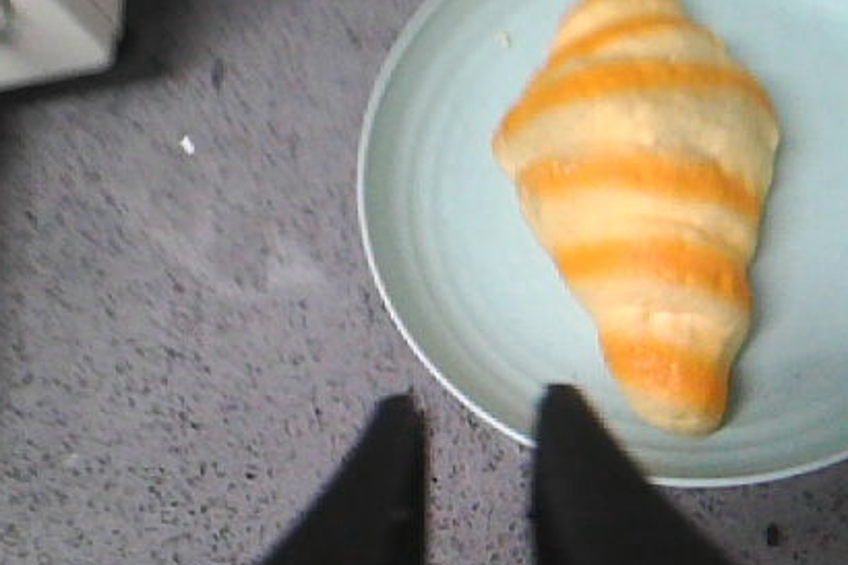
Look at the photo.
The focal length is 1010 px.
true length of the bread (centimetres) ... 11.4
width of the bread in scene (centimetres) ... 7.6
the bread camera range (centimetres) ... 28.2
